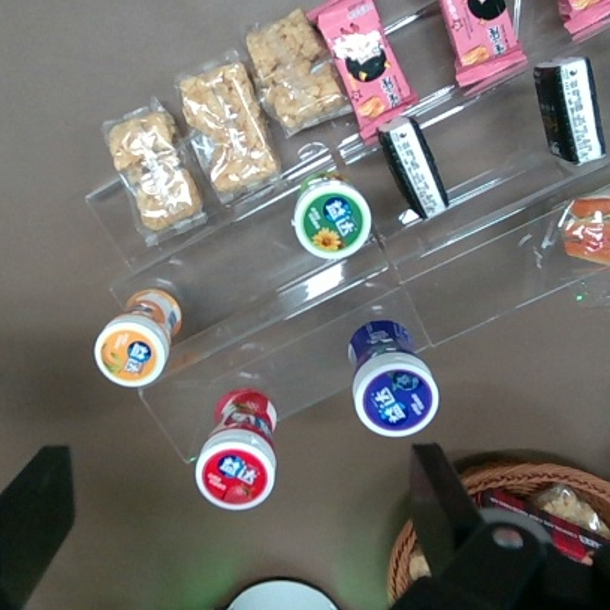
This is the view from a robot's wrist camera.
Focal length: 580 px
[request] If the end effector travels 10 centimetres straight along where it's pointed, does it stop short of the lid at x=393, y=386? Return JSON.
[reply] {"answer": true}
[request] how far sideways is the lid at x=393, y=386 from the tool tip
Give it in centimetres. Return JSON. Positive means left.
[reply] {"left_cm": -8.1}
